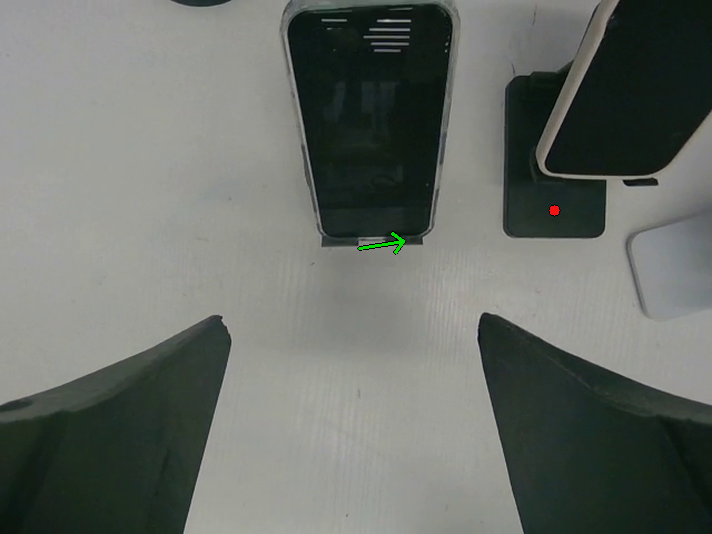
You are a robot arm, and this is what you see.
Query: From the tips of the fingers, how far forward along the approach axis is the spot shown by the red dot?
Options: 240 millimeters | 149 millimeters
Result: 149 millimeters
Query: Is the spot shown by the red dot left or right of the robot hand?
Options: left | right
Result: right
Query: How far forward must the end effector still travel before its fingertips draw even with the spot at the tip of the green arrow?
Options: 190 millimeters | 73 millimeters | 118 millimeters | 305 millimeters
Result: 118 millimeters
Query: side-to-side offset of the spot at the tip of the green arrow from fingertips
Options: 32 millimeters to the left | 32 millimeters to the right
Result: 32 millimeters to the right
